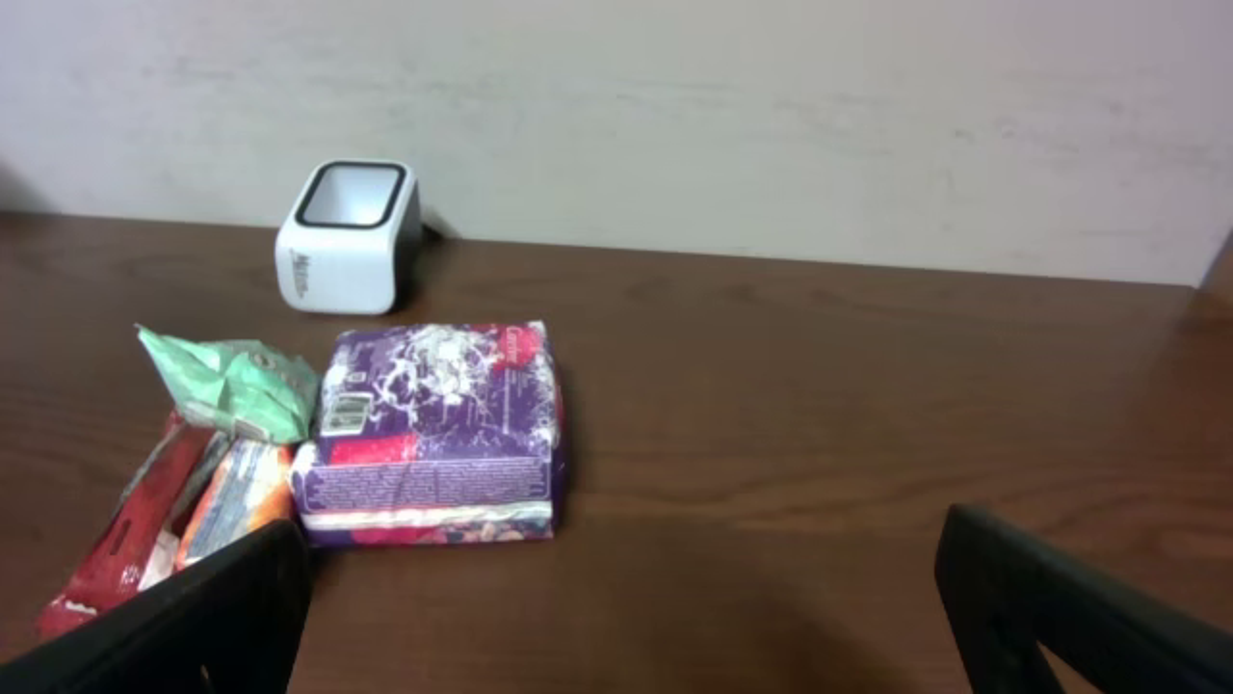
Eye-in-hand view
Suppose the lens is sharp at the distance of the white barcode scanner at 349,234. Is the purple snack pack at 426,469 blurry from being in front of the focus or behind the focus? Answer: in front of the focus
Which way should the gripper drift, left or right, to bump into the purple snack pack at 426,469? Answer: left
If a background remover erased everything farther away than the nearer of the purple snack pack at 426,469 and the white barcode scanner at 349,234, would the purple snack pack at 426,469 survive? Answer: yes
